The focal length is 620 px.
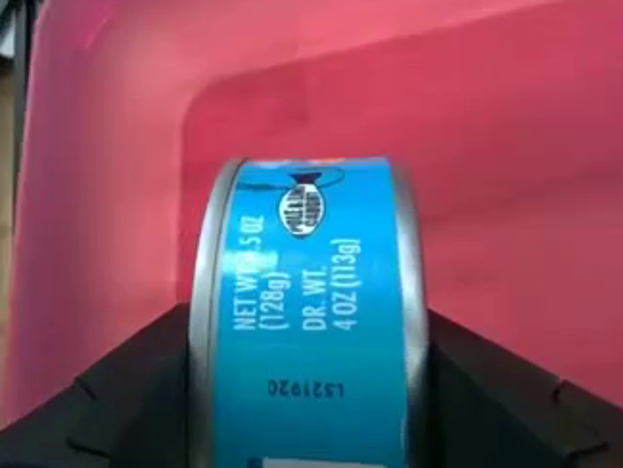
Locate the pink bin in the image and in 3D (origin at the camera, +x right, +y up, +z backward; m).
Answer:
(545, 39), at (0.068, 0.057, -0.188)

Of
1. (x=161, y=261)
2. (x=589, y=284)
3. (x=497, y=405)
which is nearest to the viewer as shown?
(x=497, y=405)

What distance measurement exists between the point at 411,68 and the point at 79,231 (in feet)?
0.39

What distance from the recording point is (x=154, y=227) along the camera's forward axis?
0.22 meters

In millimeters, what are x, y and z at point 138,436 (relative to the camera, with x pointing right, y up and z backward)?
(-18, -21, -64)

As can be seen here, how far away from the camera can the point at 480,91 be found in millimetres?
193

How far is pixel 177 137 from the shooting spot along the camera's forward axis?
9.08 inches

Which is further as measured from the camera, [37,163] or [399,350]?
[37,163]

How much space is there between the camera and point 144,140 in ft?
0.73

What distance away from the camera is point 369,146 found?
20.3cm

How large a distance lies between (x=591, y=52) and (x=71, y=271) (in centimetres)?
16.7

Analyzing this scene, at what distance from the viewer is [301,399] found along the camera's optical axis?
0.09m

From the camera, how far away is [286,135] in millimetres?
215

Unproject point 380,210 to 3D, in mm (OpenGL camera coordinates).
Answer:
(10, 4, -94)

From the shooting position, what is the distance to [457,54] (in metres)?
0.20

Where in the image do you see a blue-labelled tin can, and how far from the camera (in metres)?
[307, 327], 0.086 metres

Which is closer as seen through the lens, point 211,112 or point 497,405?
point 497,405

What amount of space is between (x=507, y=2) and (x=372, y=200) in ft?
0.41
